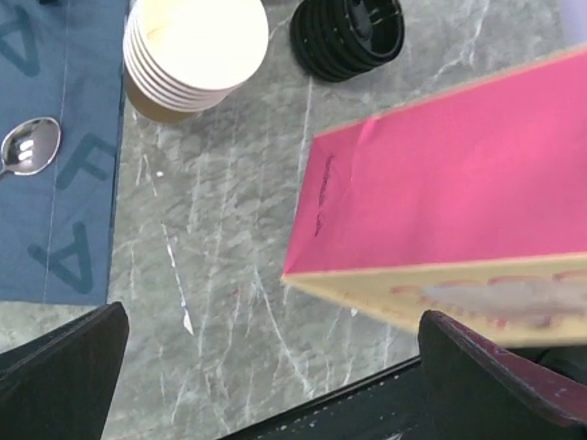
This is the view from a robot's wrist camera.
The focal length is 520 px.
<question>How far is the spot at (316, 70) from me, looking through this camera?</question>
<answer>about 0.531 m</answer>
<question>What's the depth of the spot at (95, 222) in this frame?</question>
<answer>about 0.452 m</answer>
<question>How far does the camera sit from the spot at (50, 210)?</question>
<answer>about 0.438 m</answer>
<question>Am I right that the spot at (46, 192) is closer to the camera than the spot at (402, 420), or not?</question>
<answer>yes</answer>
